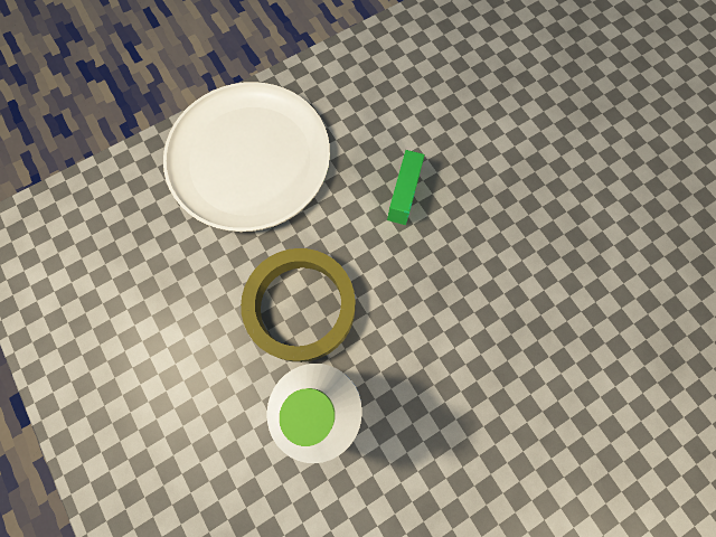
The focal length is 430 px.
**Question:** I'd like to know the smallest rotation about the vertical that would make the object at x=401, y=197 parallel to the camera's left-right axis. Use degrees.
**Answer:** 75

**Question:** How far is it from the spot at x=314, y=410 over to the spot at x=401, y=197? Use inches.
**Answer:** 9

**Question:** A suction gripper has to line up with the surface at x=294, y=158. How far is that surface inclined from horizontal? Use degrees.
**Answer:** 0

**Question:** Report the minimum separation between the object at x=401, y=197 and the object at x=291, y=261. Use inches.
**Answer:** 3

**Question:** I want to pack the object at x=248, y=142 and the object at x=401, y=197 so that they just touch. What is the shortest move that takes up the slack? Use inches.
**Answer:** 3

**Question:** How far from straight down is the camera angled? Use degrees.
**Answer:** 15

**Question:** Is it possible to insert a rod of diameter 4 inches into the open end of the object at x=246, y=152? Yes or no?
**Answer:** yes

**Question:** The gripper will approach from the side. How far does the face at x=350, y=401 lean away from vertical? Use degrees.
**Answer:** 31

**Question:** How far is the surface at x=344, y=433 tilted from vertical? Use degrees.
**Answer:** 31

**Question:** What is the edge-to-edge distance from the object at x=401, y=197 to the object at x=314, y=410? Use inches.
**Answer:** 6

